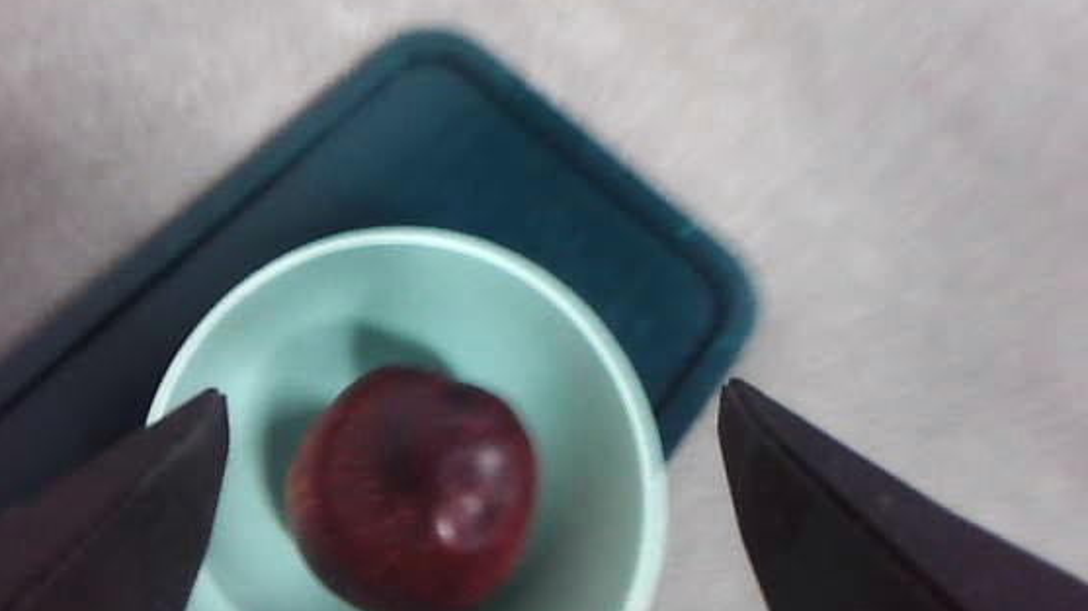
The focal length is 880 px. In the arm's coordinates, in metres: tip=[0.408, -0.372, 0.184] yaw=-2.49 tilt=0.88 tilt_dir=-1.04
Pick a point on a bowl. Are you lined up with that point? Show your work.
Bowl: at (600, 510)
Going straight down, the gripper lands at: (424, 522)
Offset right in the image ≈ 0.047 m
Offset up in the image ≈ 0.007 m
Image right, in the arm's axes = (cos(yaw), sin(yaw)) = (cos(-2.49), sin(-2.49)) = (-0.795, -0.606)
Image up, in the arm's axes = (-sin(yaw), cos(yaw)) = (0.606, -0.795)
Move = offset right × image right + offset up × image up = 0.047 × (-0.795, -0.606) + 0.007 × (0.606, -0.795) = (-0.033, -0.034) m
Goal = tip + move = (0.408, -0.372) + (-0.033, -0.034) = (0.375, -0.406) m
Distance to move = √((-0.033)² + (-0.034)²) = 0.047 m
Lined up (within 0.02 m)? 0.047 ≥ 0.02, so no
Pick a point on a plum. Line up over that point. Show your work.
Plum: at (409, 494)
Going straight down, the gripper lands at: (424, 522)
Offset right in the image ≈ -0.004 m
Offset up in the image ≈ 0.005 m
Image right, in the arm's axes = (cos(yaw), sin(yaw)) = (cos(-2.49), sin(-2.49)) = (-0.795, -0.606)
Image up, in the arm's axes = (-sin(yaw), cos(yaw)) = (0.606, -0.795)
Move = offset right × image right + offset up × image up = -0.004 × (-0.795, -0.606) + 0.005 × (0.606, -0.795) = (0.006, -0.002) m
Goal = tip + move = (0.408, -0.372) + (0.006, -0.002) = (0.414, -0.374) m
Distance to move = √(0.006² + (-0.002)²) = 0.006 m
Lined up before the move (within 0.02 m)? 0.006 < 0.02, so yes
